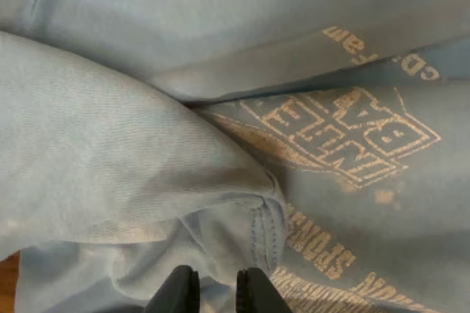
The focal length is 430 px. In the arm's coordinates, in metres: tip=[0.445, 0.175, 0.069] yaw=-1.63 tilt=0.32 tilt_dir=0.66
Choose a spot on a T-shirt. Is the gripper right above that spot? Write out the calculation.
T-shirt: pixel (294, 85)
Spot straight below the gripper: (251, 202)
Gap right in the picture ≈ 0.013 m
Gap up in the picture ≈ 0.040 m
Picture right, in the arm's axes = (cos(yaw), sin(yaw)) = (cos(-1.63), sin(-1.63)) = (-0.059, -0.998)
Picture up, in the arm's axes = (-sin(yaw), cos(yaw)) = (0.998, -0.059)
Move = gap right × picture right + gap up × picture up = 0.013 × (-0.059, -0.998) + 0.040 × (0.998, -0.059) = (0.039, -0.015) m
New position = tip + move = (0.445, 0.175) + (0.039, -0.015) = (0.484, 0.160) m
Length of the move = √(0.039² + (-0.015)²) = 0.042 m
Lined up (within 0.02 m)? 0.042 ≥ 0.02, so no
